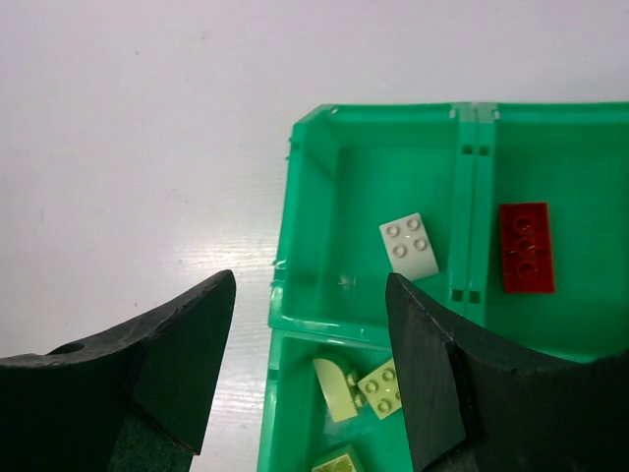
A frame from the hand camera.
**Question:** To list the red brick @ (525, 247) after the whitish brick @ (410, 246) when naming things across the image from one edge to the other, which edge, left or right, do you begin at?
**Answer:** Left

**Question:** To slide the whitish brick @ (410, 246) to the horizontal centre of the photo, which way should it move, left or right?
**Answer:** Left

